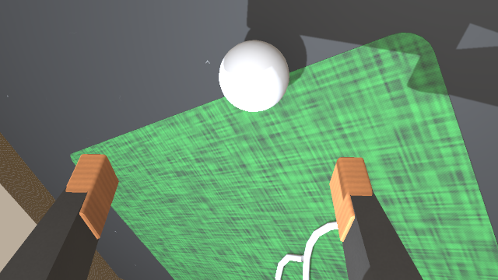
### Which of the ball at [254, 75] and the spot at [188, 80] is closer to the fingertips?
The ball at [254, 75].

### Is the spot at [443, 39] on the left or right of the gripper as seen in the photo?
Right.

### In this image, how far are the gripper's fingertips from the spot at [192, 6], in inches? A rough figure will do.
5 inches.

